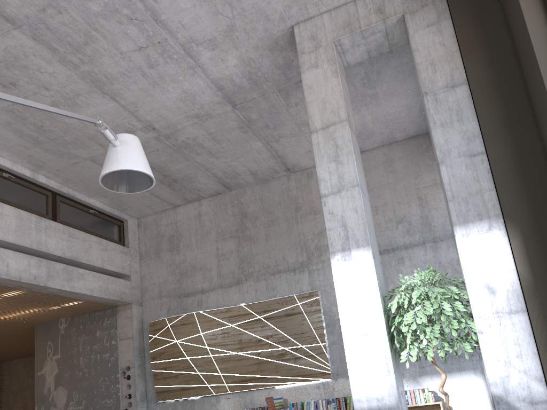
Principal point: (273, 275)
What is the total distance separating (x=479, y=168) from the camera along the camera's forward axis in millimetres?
4172

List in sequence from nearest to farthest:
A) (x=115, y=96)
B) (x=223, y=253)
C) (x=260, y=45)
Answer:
(x=260, y=45)
(x=115, y=96)
(x=223, y=253)

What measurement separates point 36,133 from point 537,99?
242 inches

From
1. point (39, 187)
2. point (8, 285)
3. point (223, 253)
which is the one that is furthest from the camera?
point (223, 253)

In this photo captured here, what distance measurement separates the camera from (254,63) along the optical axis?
226 inches

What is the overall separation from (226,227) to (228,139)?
2096 mm

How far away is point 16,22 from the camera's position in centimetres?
472

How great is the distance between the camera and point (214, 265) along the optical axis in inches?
354

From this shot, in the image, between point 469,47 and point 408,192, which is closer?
point 469,47

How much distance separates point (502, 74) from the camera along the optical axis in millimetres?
4241

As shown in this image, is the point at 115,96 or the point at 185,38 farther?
the point at 115,96

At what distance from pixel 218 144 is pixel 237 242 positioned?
80.7 inches

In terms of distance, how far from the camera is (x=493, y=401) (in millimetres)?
3803

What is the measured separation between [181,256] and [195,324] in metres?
1.53

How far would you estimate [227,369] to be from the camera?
27.4 ft

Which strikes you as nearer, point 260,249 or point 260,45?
point 260,45

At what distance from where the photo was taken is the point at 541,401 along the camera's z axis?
3.67 metres

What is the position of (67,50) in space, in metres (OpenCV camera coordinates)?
(-2.27, -2.48, 5.16)

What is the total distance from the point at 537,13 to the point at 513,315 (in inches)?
95.7

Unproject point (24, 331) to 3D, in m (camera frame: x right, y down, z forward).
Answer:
(-5.68, 1.28, 10.67)

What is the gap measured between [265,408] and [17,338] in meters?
7.12

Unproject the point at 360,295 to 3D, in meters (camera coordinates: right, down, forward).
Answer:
(0.81, 0.19, 4.37)

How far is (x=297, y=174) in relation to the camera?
8.68 m
